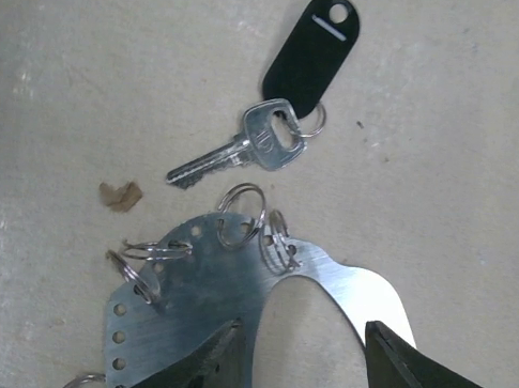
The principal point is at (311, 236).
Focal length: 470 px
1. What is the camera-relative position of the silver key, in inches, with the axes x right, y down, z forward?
(-0.8, -1.3, 6.8)
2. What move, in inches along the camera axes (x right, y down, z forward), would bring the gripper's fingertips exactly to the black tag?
(0.1, -3.6, 0.9)
